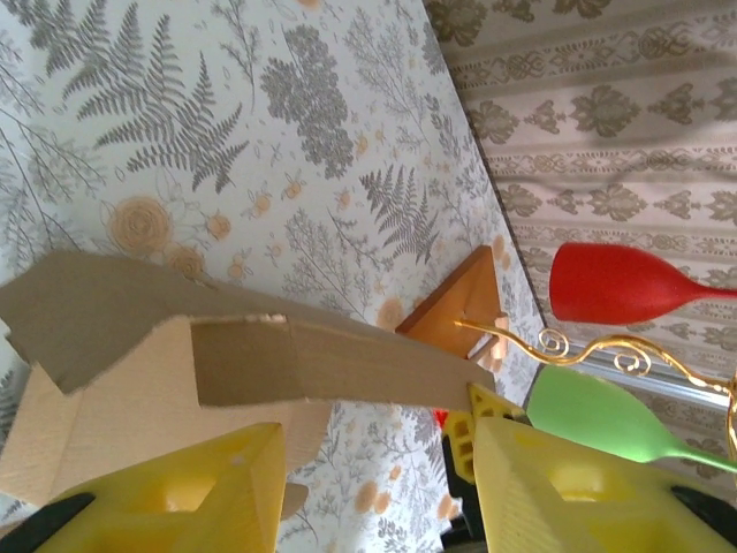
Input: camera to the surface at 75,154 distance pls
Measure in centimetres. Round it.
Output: Approximately 27 cm
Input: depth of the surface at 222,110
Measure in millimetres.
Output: Approximately 334 mm
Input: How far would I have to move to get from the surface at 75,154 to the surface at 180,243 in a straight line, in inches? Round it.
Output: Approximately 3 in
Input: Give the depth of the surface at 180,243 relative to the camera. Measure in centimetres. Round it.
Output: Approximately 32 cm
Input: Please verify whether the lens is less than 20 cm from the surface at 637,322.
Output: Nope
